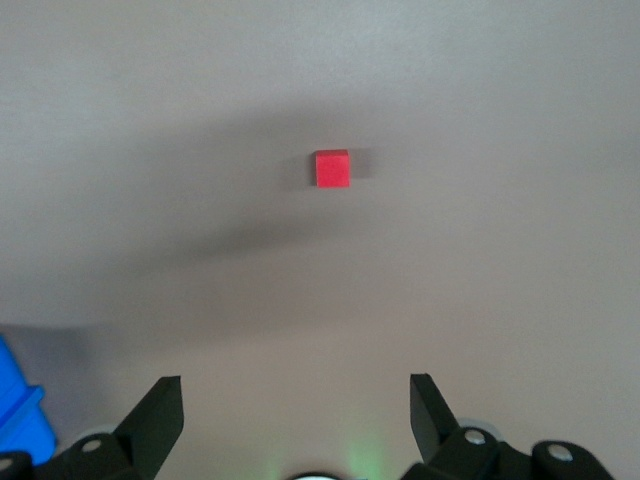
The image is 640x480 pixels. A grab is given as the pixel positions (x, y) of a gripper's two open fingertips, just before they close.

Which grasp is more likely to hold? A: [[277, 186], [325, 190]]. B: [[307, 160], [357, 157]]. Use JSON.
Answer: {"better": "B", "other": "finger_hits_object"}

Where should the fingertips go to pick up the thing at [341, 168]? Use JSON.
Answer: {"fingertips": [[307, 167], [357, 166]]}

